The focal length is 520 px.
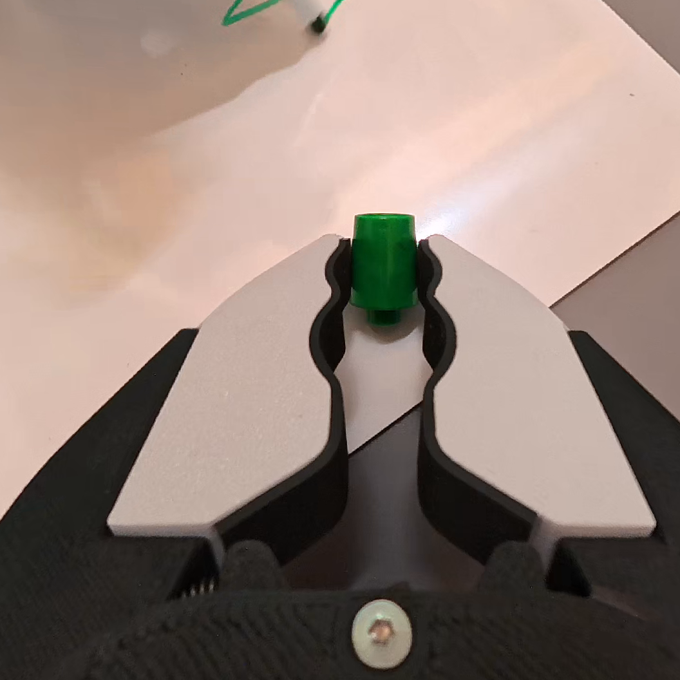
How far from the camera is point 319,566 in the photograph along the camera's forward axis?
140mm

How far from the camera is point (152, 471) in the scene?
0.246ft

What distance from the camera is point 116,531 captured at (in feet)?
0.226

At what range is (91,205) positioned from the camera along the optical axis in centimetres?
16.2

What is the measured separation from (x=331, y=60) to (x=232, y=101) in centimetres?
3.4

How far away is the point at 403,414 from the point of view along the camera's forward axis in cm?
14.2

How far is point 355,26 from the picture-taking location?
0.158m

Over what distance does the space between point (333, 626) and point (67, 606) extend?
30mm

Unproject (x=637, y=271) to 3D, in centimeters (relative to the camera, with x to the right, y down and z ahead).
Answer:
(8.4, -2.0, 13.7)

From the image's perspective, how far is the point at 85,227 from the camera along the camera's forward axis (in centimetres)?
16.2

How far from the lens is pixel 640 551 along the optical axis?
0.062 meters

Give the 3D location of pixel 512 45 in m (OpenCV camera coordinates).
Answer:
(0.055, -0.094, 0.150)

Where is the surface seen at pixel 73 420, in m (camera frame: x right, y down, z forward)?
(-0.073, 0.020, 0.154)

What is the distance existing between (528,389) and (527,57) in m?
0.121

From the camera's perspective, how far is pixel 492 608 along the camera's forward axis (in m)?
0.055
